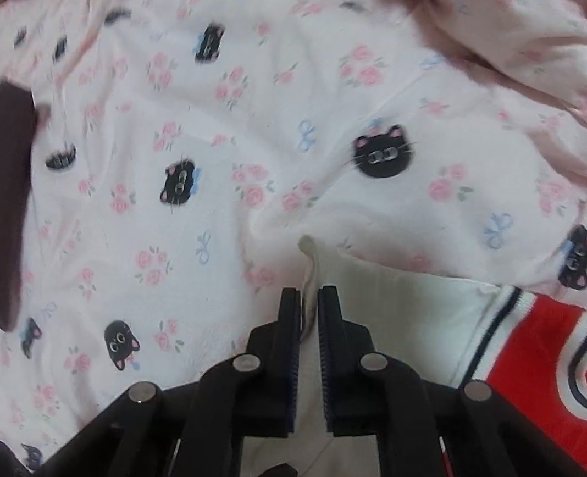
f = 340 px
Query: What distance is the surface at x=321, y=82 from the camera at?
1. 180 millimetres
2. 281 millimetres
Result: 1.
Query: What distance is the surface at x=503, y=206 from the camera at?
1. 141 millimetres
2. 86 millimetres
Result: 1.
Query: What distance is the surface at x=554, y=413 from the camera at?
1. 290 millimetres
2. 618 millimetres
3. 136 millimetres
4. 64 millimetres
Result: 3.
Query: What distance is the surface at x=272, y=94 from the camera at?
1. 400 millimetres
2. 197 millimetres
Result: 2.
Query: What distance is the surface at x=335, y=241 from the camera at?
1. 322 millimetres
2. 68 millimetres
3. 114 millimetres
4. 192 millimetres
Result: 4.
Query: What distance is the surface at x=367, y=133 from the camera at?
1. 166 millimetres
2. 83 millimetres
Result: 1.
